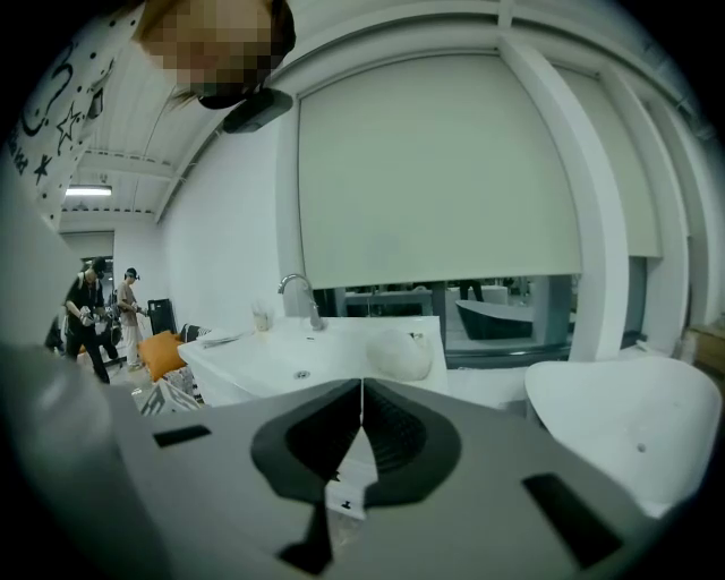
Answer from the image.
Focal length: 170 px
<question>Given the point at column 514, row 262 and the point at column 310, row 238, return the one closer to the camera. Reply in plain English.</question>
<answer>Of the point at column 514, row 262 and the point at column 310, row 238, the one in front from the camera's view is the point at column 514, row 262.</answer>
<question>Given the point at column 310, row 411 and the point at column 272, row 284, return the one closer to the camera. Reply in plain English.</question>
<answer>Of the point at column 310, row 411 and the point at column 272, row 284, the one in front from the camera's view is the point at column 310, row 411.</answer>
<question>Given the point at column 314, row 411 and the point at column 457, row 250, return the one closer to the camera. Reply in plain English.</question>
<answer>Of the point at column 314, row 411 and the point at column 457, row 250, the one in front from the camera's view is the point at column 314, row 411.</answer>
